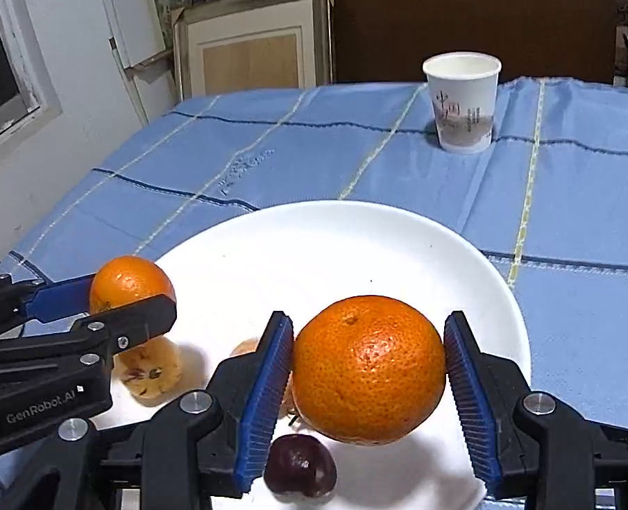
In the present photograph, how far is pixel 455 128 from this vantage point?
368 millimetres

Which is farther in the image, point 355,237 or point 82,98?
point 82,98

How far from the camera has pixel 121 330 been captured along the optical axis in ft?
0.529

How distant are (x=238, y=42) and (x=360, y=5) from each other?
43.5 cm

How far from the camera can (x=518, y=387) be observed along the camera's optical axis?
83 mm

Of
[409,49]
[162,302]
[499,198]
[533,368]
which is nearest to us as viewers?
[162,302]

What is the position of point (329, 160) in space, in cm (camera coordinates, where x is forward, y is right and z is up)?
(42.6, 1.5, 9.5)

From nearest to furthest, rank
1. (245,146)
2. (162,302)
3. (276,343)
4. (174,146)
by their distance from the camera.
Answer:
(276,343) < (162,302) < (245,146) < (174,146)

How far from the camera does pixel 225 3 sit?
1.261 meters

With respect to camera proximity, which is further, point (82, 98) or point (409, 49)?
point (82, 98)

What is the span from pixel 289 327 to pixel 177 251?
210 millimetres

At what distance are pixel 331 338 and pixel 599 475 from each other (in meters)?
0.073

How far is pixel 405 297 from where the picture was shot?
26.4 cm

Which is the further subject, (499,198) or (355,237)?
(499,198)

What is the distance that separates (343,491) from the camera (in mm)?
182

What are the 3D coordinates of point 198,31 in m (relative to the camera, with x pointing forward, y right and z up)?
(1.340, -0.437, 0.779)

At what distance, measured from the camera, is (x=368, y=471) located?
18.8 centimetres

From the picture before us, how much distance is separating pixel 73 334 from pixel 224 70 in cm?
140.3

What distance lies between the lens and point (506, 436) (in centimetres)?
7.1

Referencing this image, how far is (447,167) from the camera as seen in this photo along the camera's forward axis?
37.6 cm

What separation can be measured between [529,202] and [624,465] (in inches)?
11.48

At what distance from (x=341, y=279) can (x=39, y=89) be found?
1.379 m

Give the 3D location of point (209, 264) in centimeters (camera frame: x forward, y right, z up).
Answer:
(30.7, -7.6, -0.7)
